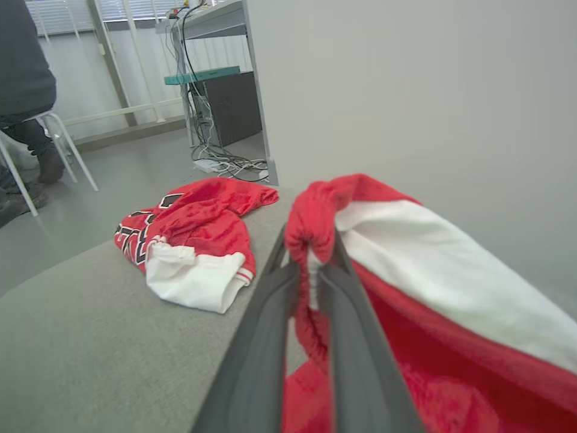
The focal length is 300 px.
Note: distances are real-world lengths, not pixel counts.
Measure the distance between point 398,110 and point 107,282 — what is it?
592 mm

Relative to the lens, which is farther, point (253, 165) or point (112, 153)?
point (112, 153)

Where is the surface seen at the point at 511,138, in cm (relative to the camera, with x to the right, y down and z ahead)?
(36.9, -13.0, 45.0)

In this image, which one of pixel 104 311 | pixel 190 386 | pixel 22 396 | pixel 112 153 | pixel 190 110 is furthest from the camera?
pixel 112 153

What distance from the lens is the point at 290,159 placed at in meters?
1.009

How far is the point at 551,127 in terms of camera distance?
0.401 meters

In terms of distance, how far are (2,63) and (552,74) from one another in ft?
5.838

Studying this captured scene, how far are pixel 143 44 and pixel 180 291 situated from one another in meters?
2.929

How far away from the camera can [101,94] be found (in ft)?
8.330

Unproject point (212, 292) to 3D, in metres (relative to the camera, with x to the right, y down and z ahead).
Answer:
(-0.073, 0.073, 0.289)

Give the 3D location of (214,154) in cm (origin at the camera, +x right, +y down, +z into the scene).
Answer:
(-48.5, -40.8, 197.0)

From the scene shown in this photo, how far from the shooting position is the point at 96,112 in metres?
2.556

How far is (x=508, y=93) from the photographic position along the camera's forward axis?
1.410 ft

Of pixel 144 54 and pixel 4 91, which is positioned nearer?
pixel 4 91

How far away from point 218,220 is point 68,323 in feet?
0.633

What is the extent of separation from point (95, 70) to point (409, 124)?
110.63 inches

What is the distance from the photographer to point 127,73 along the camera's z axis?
100.75 inches

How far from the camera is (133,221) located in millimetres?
419

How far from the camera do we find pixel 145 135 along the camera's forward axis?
2.734 m

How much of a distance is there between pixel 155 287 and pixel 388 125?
1.826 ft

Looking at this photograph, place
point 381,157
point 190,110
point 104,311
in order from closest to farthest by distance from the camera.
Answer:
1. point 104,311
2. point 381,157
3. point 190,110

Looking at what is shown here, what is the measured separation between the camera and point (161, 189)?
1.585m

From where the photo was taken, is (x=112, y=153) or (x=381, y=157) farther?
(x=112, y=153)
